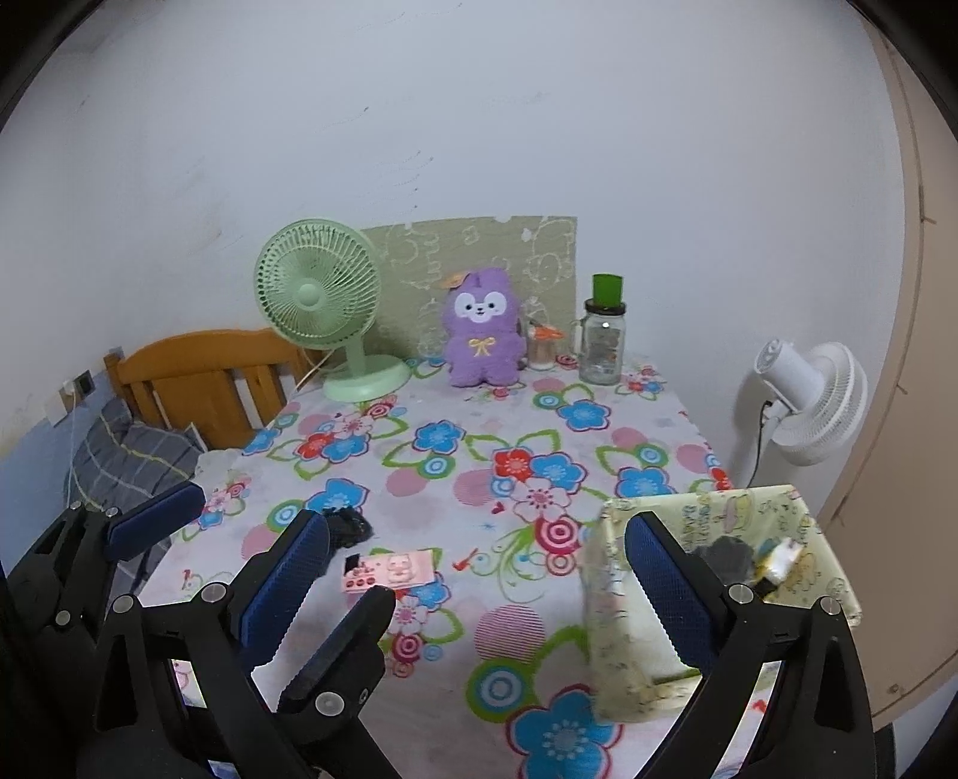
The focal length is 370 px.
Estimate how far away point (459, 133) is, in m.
0.540
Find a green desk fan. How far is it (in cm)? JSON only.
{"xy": [317, 271], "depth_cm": 47.3}
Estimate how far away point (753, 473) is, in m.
0.674
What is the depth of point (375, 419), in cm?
57.5
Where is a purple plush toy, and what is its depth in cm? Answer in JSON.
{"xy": [480, 317], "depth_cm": 61.9}
